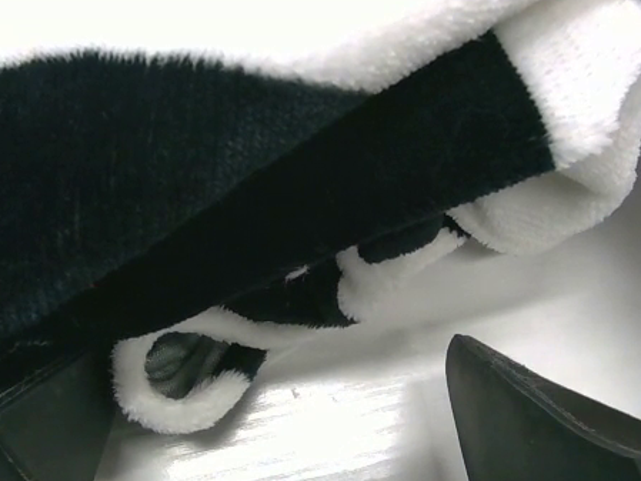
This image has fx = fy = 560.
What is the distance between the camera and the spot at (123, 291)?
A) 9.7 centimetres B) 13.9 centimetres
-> A
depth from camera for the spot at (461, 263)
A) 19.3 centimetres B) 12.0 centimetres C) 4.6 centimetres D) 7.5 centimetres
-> A
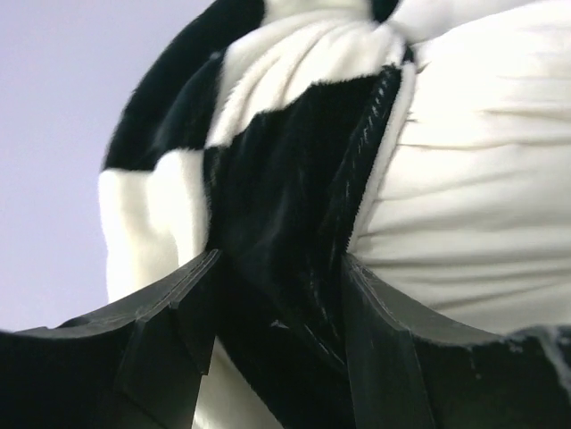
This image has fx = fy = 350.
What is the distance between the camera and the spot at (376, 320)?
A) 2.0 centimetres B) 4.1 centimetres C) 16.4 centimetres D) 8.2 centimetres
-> D
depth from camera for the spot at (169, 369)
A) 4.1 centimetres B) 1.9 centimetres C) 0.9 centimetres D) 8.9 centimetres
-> D
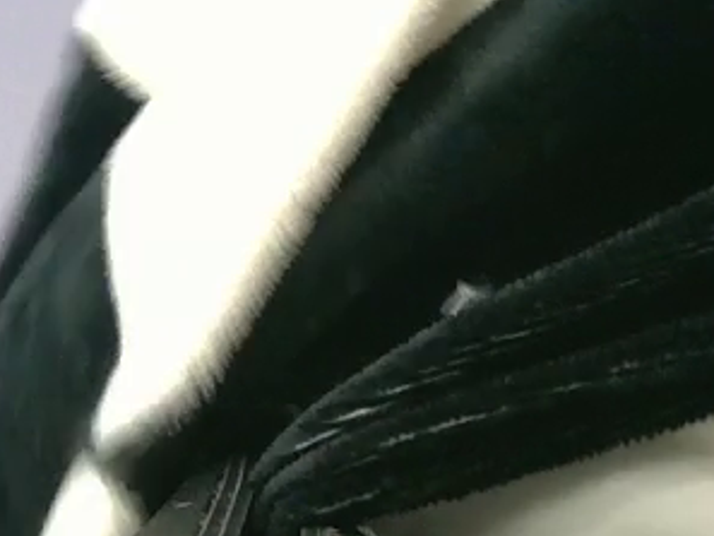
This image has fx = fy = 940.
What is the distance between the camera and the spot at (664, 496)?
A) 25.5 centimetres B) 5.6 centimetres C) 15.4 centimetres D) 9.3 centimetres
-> C
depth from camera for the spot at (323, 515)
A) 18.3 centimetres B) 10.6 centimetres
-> B
